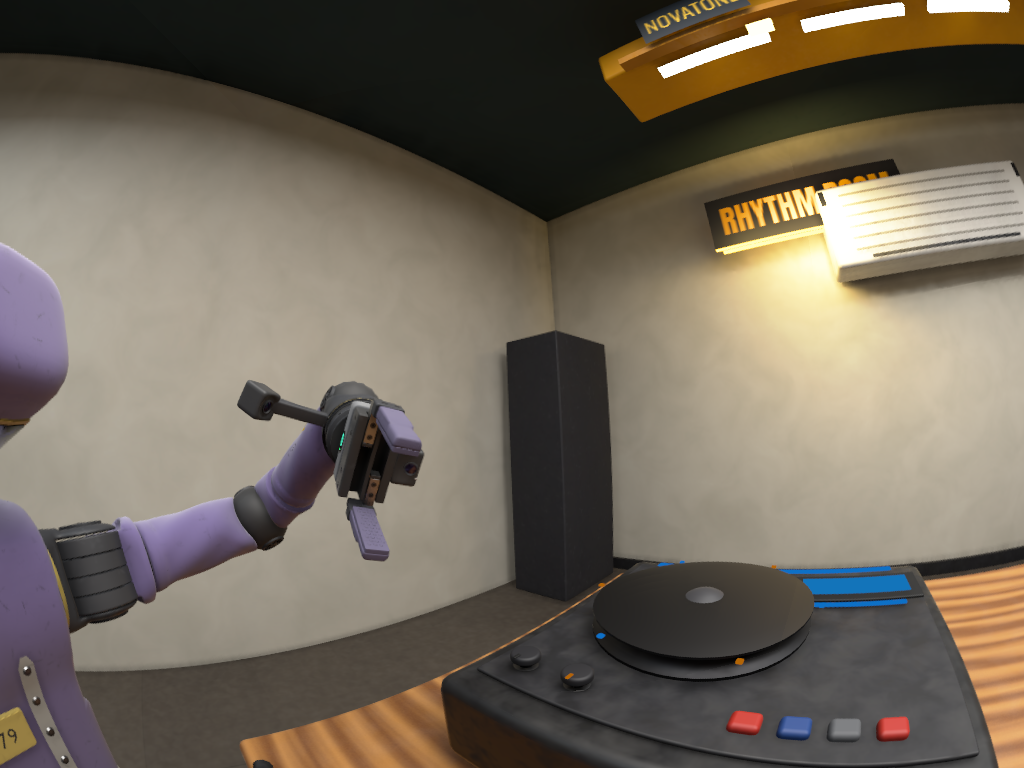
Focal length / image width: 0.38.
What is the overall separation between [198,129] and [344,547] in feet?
8.16

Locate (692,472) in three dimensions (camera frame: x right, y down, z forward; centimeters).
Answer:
(129.9, 63.7, 258.0)

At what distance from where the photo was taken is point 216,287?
1.50 meters

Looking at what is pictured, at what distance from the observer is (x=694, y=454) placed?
2583 millimetres

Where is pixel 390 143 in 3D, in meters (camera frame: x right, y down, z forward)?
(-0.867, -1.716, 2.352)

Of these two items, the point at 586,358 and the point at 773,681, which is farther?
the point at 586,358

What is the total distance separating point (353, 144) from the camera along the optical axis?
2.13 m

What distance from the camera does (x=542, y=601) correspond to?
2336 millimetres

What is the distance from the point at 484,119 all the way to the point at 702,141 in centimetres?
161.3

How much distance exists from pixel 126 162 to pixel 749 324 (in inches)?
152.91

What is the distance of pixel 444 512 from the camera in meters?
2.40

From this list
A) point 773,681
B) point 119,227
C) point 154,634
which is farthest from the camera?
point 119,227

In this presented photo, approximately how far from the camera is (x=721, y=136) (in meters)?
2.22

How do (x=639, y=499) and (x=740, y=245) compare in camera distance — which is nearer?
(x=740, y=245)

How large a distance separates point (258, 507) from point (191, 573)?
0.403ft

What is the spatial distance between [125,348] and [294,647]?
5.547 feet

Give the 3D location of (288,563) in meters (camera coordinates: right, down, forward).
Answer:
(-1.127, 0.905, 1.619)

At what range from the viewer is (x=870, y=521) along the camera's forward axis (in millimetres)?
1652

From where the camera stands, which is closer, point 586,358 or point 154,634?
point 154,634

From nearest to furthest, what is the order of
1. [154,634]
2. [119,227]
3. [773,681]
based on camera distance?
1. [773,681]
2. [154,634]
3. [119,227]

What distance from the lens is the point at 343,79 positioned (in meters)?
1.68

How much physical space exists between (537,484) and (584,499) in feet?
1.12

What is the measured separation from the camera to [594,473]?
8.771 feet
